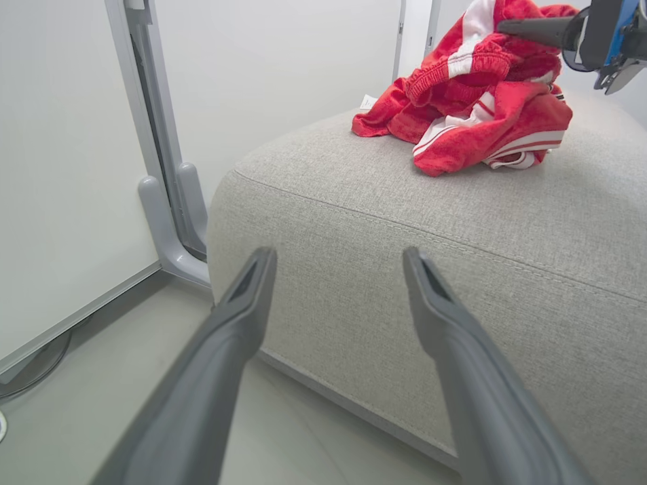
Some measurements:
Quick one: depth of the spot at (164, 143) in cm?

The camera is 60.5 cm from the spot at (164, 143).

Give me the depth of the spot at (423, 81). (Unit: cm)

Around 31.1 cm.

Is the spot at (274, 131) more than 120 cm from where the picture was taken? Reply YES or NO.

NO

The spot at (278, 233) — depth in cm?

Looks like 33.8 cm.

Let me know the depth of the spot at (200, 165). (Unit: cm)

68.1 cm from the camera.

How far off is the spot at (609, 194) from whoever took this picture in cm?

Somewhere near 27.0 cm.

